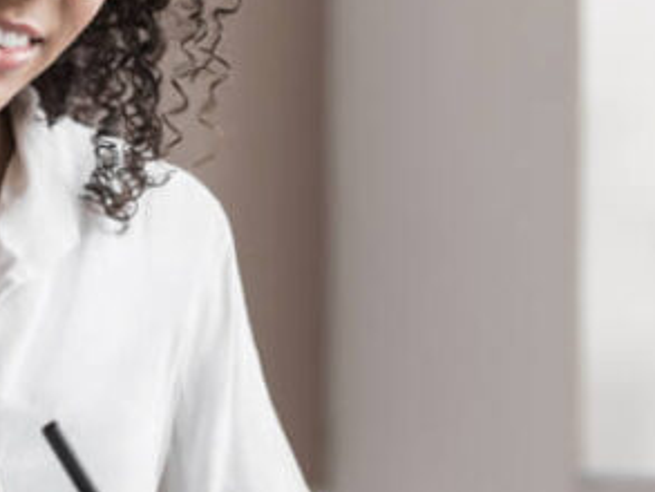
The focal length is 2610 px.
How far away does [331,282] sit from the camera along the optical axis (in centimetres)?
319

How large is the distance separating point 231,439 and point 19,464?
200 mm

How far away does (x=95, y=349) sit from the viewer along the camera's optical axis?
5.86 feet

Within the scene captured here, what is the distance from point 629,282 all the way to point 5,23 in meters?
1.47

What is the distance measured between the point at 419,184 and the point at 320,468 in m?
0.37

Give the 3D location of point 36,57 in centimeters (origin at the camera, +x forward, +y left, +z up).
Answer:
(168, 19, 12)

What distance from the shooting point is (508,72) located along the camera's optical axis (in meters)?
3.02

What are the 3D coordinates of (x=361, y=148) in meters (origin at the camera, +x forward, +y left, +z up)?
(3.16, -0.04, 0.12)

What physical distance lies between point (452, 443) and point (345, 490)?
0.18 meters

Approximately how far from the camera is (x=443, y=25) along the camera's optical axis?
10.1 ft

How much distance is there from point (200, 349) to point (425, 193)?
1231 mm

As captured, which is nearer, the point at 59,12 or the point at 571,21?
the point at 59,12

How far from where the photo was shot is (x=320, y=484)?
3190 millimetres

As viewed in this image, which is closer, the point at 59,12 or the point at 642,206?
the point at 59,12

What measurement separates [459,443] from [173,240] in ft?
4.06

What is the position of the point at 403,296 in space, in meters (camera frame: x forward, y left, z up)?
(3.12, -0.09, -0.06)

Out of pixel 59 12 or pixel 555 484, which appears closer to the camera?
pixel 59 12

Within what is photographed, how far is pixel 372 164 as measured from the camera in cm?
315

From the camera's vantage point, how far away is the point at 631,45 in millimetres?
3004

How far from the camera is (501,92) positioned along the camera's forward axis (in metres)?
3.03

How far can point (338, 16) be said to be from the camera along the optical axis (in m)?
3.19
